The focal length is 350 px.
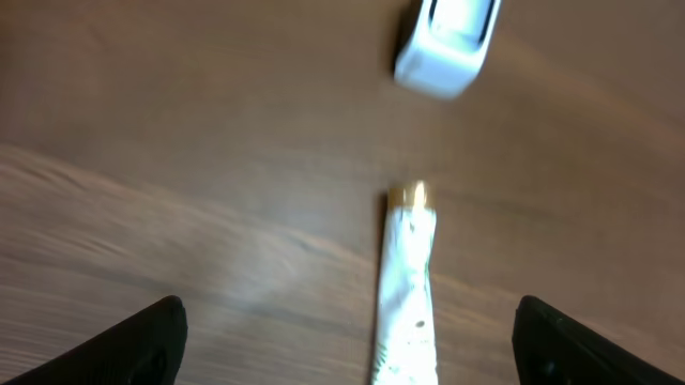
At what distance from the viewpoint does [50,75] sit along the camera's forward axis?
294 mm

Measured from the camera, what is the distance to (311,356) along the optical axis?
31.0 cm

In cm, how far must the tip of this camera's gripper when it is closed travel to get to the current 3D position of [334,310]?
24.4

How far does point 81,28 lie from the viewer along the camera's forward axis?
312 millimetres

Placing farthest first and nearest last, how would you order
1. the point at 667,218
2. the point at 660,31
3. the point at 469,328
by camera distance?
1. the point at 660,31
2. the point at 667,218
3. the point at 469,328

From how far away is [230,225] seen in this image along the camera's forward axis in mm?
314

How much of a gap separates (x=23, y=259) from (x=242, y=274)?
0.160 m

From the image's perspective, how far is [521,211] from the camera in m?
0.432

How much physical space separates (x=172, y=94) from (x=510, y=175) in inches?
15.57

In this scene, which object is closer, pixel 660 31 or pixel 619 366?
pixel 619 366

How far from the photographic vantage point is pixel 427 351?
315mm

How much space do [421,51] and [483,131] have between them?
0.140 metres

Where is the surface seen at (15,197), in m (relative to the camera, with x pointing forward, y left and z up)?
(0.266, 0.253, -0.003)

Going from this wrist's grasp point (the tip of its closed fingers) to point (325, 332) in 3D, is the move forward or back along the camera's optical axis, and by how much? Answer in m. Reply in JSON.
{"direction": "forward", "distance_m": 0.224}

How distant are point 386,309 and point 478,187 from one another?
194 mm

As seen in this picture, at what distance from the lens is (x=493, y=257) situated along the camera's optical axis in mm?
401

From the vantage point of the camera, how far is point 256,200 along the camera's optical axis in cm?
32.7

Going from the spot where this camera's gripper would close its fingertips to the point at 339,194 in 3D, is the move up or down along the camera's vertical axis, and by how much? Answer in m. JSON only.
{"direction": "up", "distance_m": 0.033}

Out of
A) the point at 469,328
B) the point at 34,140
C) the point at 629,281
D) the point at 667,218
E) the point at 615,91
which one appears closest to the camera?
the point at 34,140

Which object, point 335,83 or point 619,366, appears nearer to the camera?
point 619,366

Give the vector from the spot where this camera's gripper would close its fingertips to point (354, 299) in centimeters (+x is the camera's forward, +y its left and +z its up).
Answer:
(24.0, -1.2, -6.9)

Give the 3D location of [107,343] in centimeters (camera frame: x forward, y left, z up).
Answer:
(6.8, 4.7, -3.0)

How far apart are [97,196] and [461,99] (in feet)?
1.337

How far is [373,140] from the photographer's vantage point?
386 millimetres

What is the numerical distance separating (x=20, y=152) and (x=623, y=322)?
2.198ft

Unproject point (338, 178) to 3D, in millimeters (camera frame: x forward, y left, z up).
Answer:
(361, 5, 16)

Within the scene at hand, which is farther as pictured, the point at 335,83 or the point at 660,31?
the point at 660,31
